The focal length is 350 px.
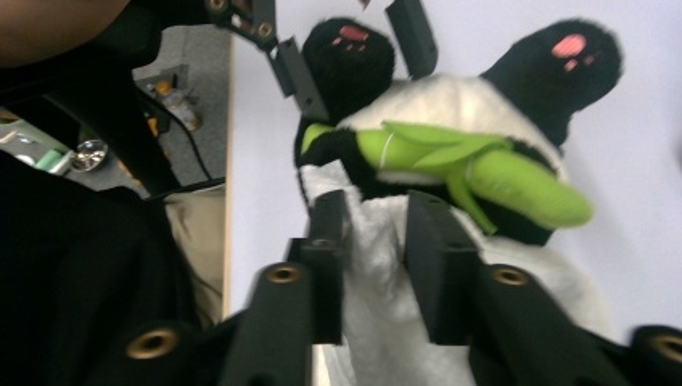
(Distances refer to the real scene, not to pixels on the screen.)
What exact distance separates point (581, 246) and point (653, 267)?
0.040 metres

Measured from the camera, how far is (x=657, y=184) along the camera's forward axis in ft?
0.787

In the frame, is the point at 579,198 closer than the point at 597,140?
Yes

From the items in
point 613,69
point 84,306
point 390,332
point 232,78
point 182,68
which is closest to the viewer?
point 390,332

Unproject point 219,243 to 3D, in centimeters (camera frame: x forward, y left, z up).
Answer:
(36.6, 12.7, -5.3)

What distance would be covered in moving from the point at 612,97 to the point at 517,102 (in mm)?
172

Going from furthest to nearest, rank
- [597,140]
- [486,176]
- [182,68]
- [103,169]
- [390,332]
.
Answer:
1. [182,68]
2. [103,169]
3. [597,140]
4. [486,176]
5. [390,332]

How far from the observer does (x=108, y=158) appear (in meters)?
1.261

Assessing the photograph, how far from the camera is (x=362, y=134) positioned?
0.150m

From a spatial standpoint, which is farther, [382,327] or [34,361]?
[34,361]

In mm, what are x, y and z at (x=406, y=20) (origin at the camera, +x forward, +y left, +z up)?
(175, -33, 87)

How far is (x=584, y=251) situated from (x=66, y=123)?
59.08 inches

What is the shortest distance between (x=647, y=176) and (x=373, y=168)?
22.4cm

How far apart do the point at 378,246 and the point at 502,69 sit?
131mm

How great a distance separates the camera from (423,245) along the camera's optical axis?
3.35 inches

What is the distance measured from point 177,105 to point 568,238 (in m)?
1.225

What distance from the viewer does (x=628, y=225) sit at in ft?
0.753

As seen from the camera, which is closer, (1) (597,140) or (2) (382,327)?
(2) (382,327)

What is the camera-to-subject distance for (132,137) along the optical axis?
47.7 centimetres

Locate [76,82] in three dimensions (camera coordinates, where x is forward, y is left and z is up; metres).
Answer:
(0.368, 0.281, 0.117)

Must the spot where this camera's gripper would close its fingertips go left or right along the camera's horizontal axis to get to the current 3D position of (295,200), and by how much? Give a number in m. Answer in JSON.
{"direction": "left", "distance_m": 0.045}

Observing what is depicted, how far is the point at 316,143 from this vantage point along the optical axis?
154 millimetres

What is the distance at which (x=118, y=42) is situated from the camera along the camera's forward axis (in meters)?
0.348

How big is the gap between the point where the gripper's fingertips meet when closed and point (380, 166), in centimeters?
3.1

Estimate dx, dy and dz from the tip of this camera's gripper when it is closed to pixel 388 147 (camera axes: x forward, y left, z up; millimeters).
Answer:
(23, -10, 24)

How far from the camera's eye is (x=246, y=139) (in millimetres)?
315

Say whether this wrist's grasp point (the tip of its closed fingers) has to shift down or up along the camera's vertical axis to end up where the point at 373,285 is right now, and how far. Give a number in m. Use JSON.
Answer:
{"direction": "down", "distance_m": 0.019}
